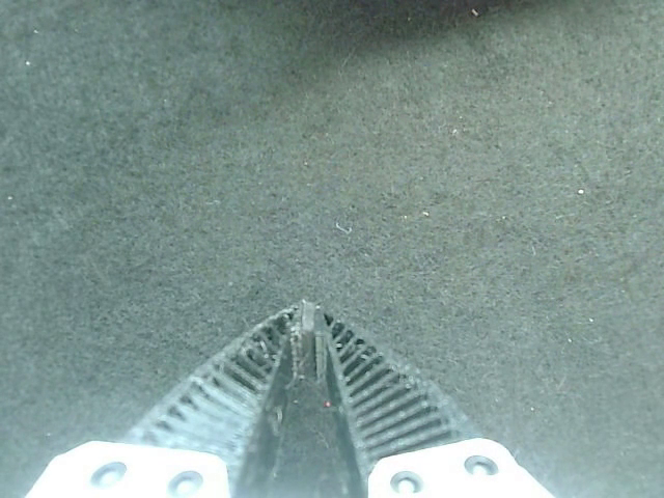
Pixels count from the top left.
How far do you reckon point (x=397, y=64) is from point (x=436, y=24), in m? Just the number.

0.019

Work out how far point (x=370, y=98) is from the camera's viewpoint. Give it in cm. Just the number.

15.4

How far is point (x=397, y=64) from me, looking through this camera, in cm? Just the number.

15.4

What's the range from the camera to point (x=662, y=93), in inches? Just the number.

5.8

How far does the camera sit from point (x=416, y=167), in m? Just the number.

0.151

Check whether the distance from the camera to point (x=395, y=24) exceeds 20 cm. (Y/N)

N

